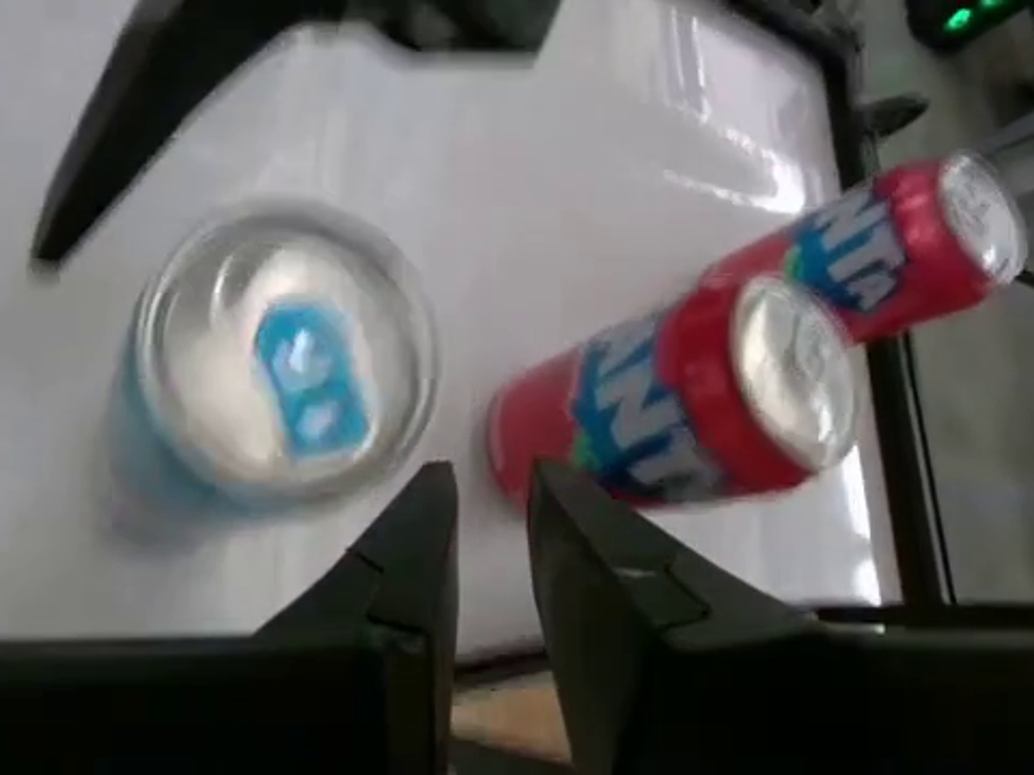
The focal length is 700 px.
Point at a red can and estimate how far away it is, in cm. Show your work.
Location: (903, 255)
Edge pixels: (838, 199), (902, 328)
Apparent span = √((902 - 838)² + (328 - 199)²) = 144 px
Actual span ≈ 6.1 cm
Distance = focal length · actual span / apparent span = 700 · 6.1 / 144 = 29.7 cm
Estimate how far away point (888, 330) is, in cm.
30.2
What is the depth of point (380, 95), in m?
0.314
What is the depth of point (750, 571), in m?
0.344
